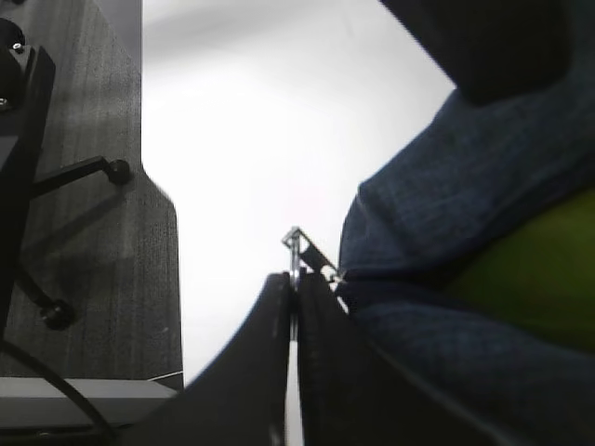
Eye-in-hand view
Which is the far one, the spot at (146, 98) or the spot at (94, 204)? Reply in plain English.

The spot at (94, 204).

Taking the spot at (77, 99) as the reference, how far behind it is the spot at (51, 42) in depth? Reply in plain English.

Around 0.29 m, I think.

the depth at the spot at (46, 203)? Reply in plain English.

Roughly 1.46 m.

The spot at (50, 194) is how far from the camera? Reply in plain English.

Close to 1.48 m.

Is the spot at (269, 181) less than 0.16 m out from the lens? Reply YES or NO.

NO.

